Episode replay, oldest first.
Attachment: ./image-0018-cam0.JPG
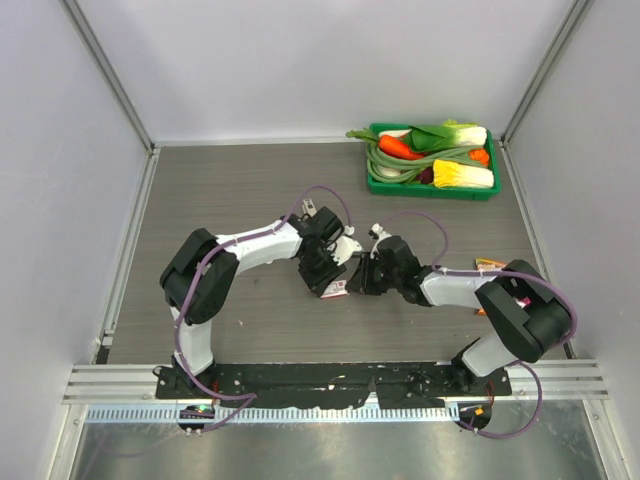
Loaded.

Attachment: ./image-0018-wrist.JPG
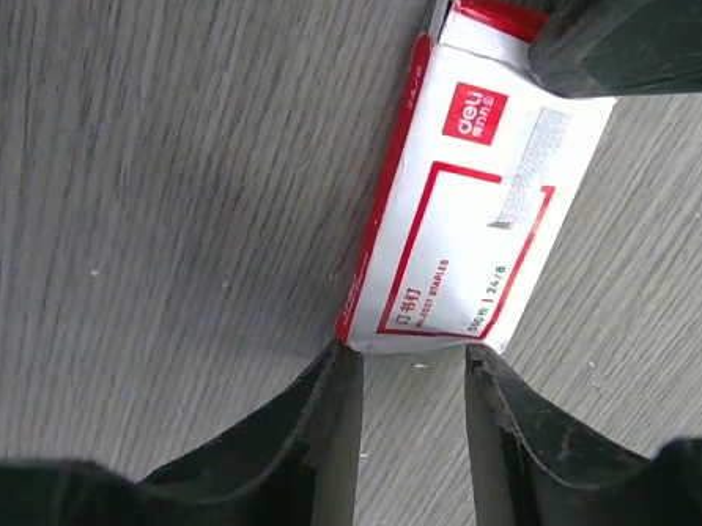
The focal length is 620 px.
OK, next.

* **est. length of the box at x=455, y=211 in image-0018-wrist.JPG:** 0.075m
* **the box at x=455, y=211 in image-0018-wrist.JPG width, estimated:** 0.040m
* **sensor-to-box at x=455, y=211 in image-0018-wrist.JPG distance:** 0.124m
